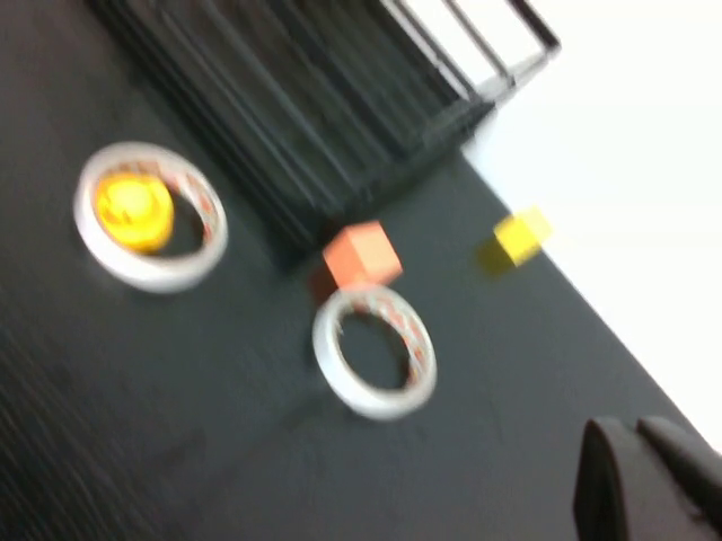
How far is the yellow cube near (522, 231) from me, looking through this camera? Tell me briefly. About 652 millimeters from the camera.
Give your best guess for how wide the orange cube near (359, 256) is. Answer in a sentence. I'd put it at 52 millimeters.
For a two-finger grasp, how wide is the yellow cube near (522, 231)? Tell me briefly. Roughly 50 millimeters.
